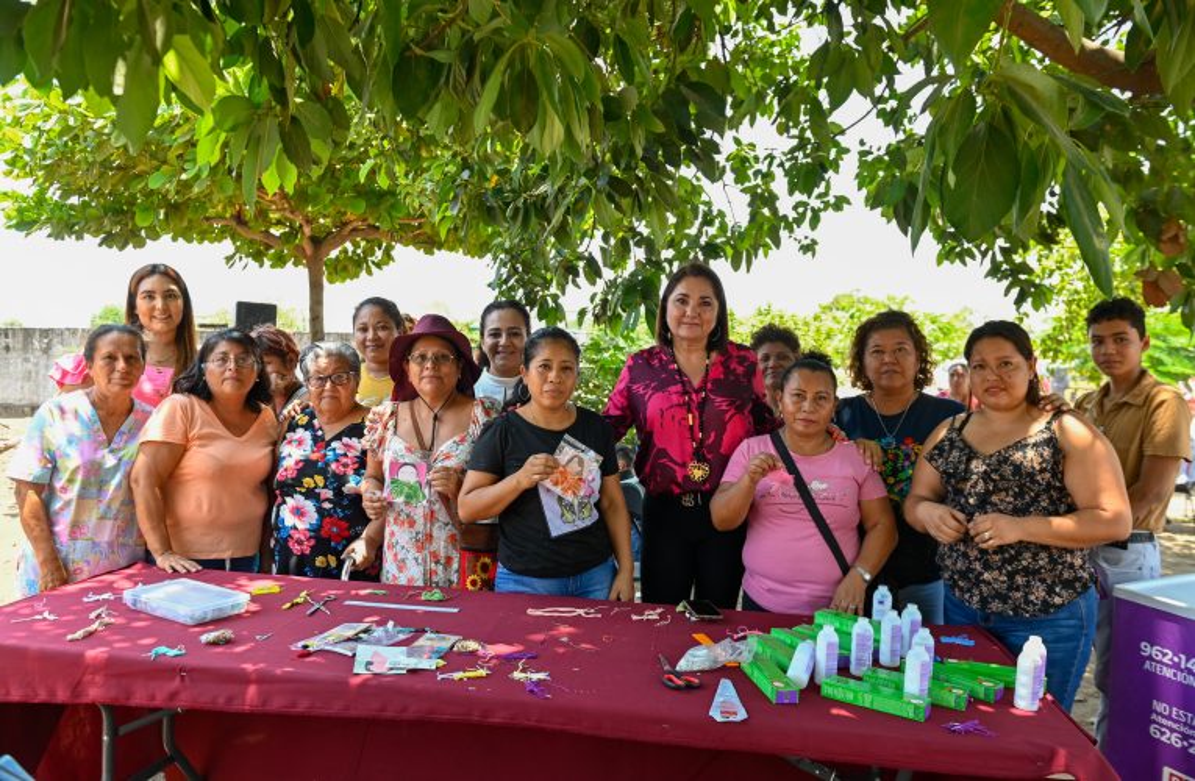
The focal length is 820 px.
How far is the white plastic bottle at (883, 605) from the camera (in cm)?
260.4
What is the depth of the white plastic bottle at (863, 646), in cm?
229.3
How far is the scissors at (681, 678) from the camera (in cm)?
222.7
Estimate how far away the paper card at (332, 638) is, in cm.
251.4
